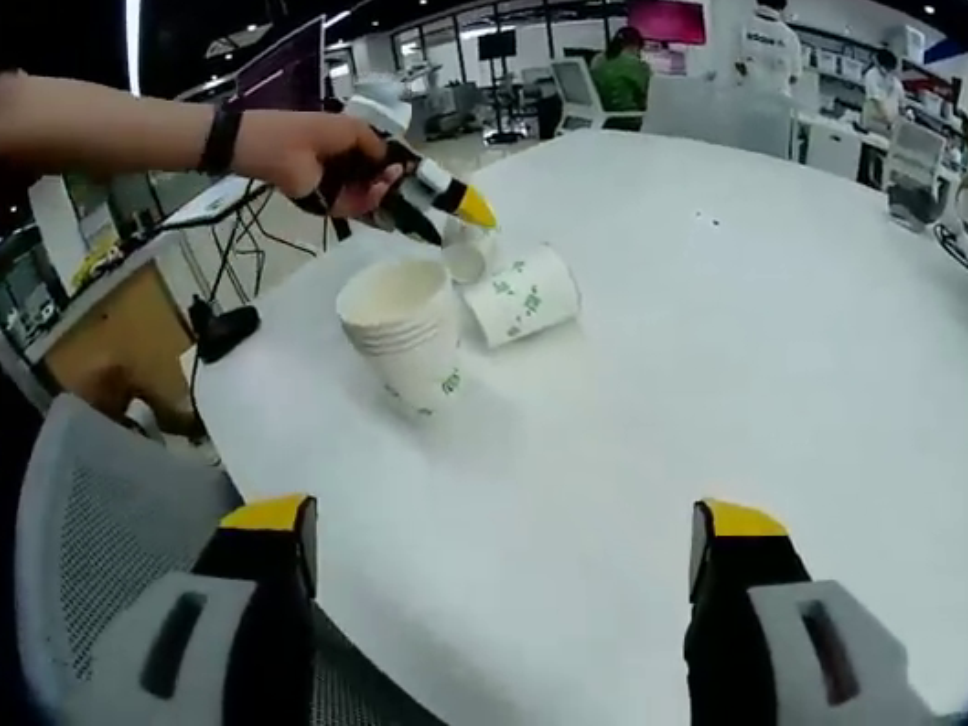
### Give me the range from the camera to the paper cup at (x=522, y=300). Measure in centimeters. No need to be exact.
Looks like 30 centimeters.

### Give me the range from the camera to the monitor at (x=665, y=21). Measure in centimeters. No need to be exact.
Looks like 194 centimeters.

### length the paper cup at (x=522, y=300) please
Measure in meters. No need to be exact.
That's around 0.08 meters.

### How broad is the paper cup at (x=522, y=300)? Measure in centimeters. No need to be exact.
About 6 centimeters.

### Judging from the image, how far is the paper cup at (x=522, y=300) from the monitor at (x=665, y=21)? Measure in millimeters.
It comes to 2879 millimeters.

